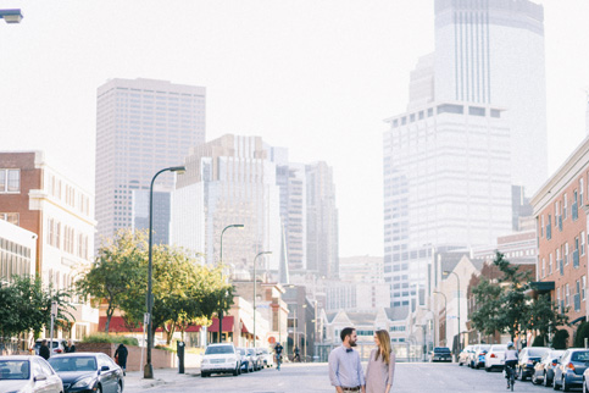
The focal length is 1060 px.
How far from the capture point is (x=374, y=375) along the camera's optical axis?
14057 millimetres

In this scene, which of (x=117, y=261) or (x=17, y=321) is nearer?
(x=17, y=321)

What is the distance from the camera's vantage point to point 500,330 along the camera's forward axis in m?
72.0

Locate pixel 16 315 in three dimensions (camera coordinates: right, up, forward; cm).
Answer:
(-1246, -535, 4861)

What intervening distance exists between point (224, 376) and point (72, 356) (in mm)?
25482

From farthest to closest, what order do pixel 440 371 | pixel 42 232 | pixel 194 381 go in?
pixel 42 232 > pixel 440 371 > pixel 194 381

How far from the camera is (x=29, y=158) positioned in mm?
80314

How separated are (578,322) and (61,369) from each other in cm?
4546

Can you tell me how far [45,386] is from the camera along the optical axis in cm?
2306

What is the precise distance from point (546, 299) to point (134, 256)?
27.2 metres

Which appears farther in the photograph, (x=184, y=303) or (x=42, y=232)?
(x=42, y=232)

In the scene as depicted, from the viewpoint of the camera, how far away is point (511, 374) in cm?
3592

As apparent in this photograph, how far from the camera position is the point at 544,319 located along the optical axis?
67.7 m

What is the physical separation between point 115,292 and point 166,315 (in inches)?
297

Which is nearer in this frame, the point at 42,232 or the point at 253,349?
the point at 253,349

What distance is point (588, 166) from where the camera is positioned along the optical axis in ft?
212

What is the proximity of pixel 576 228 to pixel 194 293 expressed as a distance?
25.0 meters

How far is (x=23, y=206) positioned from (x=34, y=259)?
412cm

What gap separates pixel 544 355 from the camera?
41.5 metres

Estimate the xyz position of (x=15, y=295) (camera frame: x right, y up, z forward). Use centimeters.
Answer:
(-1262, -451, 4900)

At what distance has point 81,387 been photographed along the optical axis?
26.9 m

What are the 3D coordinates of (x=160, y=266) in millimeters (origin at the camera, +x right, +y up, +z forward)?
(-8127, -4267, 65122)

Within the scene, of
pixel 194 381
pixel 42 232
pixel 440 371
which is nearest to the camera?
pixel 194 381
